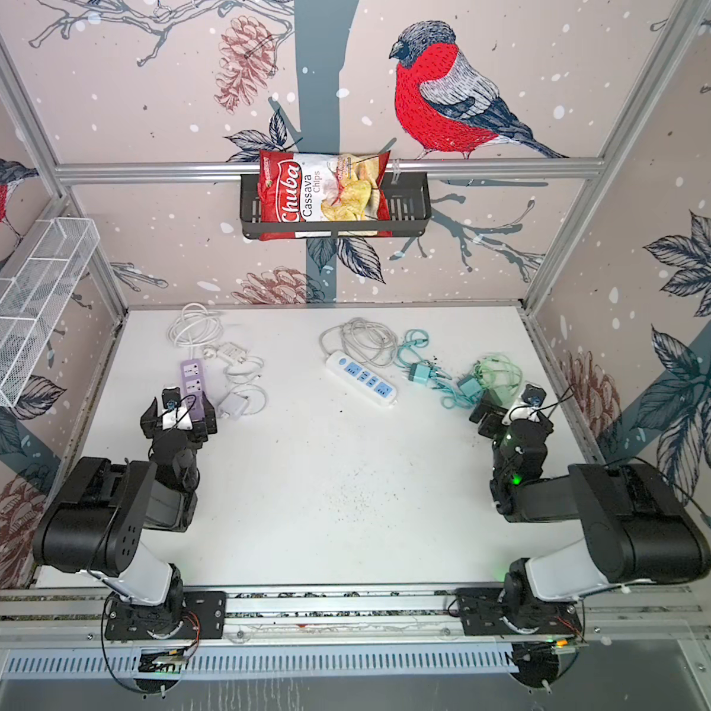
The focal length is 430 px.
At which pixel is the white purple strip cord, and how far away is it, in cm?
(200, 327), 119.1 cm
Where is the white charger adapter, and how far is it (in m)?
(232, 350), 1.111 m
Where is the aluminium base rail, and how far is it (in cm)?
(30, 636), 73.6 cm
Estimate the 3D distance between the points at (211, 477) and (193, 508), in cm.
20.6
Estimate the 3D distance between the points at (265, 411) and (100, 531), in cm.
58.2
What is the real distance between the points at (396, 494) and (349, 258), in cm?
63.0
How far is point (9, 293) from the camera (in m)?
0.777
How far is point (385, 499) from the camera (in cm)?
88.5
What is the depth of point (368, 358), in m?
1.121
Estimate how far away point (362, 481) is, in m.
0.907
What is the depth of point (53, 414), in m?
0.971
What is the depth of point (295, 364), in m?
1.091
